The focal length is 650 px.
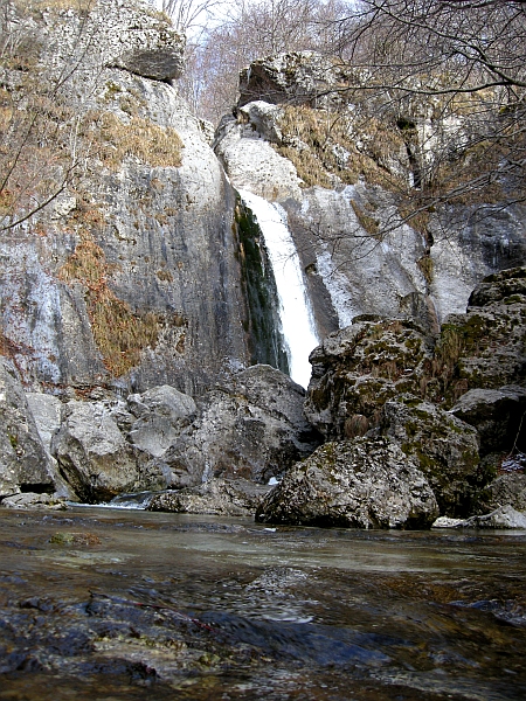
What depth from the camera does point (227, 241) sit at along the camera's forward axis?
60.8 feet

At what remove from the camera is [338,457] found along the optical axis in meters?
6.62

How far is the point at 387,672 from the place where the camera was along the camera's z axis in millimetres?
1703

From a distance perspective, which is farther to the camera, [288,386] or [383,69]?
[288,386]

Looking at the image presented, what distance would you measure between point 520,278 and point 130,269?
396 inches

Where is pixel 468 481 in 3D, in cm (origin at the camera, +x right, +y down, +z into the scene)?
(232, 149, 738)

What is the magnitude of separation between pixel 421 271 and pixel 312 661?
20.7 meters

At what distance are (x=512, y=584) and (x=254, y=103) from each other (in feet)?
79.4

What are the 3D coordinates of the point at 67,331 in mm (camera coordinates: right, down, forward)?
(-4529, -446, 15055)

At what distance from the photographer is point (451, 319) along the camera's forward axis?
10.2m

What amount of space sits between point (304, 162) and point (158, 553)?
21.3m

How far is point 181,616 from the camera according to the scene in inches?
78.9

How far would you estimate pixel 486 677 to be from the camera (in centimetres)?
172

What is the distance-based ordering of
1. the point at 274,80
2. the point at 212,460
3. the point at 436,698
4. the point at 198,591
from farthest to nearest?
the point at 274,80 > the point at 212,460 > the point at 198,591 > the point at 436,698

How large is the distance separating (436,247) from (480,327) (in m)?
12.5

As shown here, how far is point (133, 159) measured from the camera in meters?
18.6

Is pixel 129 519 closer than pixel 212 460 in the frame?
Yes

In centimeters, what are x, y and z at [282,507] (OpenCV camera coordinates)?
(19, 154, 639)

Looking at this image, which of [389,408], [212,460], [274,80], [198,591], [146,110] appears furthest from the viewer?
[274,80]

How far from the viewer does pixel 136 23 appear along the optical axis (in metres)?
21.5

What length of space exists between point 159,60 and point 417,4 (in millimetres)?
17322

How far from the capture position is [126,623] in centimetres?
187
